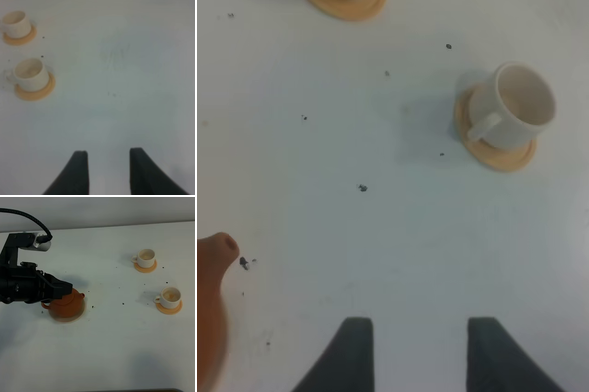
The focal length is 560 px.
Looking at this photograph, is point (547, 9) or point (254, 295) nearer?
point (254, 295)

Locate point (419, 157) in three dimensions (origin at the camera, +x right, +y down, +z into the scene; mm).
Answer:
(18, -26, 383)

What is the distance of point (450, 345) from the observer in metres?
0.345

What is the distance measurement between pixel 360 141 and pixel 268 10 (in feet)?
0.345

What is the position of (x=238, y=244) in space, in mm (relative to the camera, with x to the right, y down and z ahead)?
(-86, 27, 315)

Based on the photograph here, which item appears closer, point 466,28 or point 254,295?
point 254,295

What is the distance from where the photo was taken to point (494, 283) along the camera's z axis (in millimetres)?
373

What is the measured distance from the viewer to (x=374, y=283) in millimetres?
339

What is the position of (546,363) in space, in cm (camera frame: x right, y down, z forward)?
(10.2, 11.1, 37.1)

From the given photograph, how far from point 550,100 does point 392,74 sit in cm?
11.3

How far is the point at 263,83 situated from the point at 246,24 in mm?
42

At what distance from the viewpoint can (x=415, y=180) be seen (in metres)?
0.375

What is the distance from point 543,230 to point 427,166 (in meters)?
0.101

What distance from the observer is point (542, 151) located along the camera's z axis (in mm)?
433

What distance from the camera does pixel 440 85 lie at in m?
0.412

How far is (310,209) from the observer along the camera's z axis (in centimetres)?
33.8

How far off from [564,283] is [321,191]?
18.8cm

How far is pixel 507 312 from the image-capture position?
370 millimetres

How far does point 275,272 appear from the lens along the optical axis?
0.317 metres

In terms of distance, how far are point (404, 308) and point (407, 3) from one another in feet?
0.754

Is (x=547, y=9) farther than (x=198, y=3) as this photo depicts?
Yes
